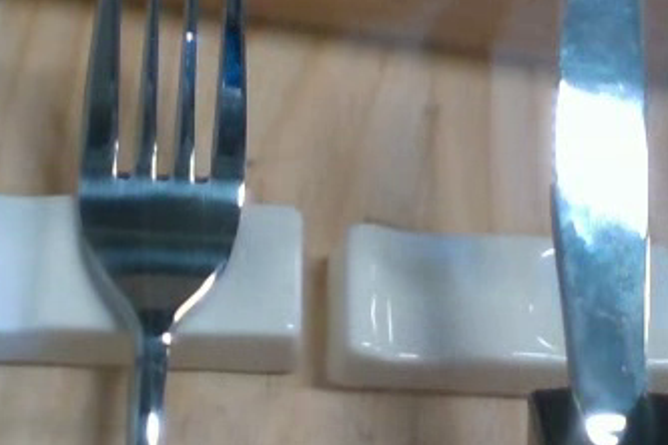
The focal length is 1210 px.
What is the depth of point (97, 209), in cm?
23.6
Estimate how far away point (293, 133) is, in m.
0.287
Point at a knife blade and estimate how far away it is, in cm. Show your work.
Location: (602, 155)
Edge pixels: (554, 187), (646, 187)
Apparent size = 646 - 554 = 92 px
True size ≈ 1.4 cm
Depth = focal length × true size / apparent size = 1210 × 1.4 / 92 = 18.4 cm
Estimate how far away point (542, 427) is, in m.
0.169
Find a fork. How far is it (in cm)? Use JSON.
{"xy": [157, 233], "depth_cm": 23.7}
